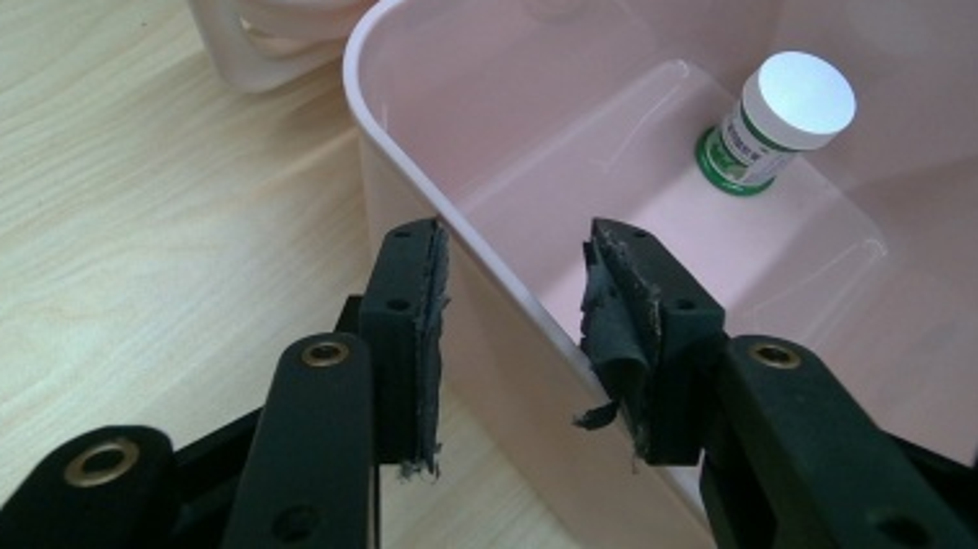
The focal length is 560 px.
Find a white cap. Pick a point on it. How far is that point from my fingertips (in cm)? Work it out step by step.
Where the fingertips would meet: pixel (514, 276), depth: about 11.4 cm
White cap: pixel (798, 96), depth: about 21.7 cm
Ahead = object depth - fingertip depth = 21.7 - 11.4 = 10.3 cm
Right of the fingertips: about 12.0 cm
Down from the fingertips: about -6.4 cm
Distance = sqrt(ahead^2 + right^2 + down^2) = sqrt(10.3^2 + 12.0^2 + (-6.4)^2) = 17.1 cm
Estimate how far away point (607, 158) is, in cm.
26.5
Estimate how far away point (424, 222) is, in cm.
9.2
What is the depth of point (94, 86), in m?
0.246
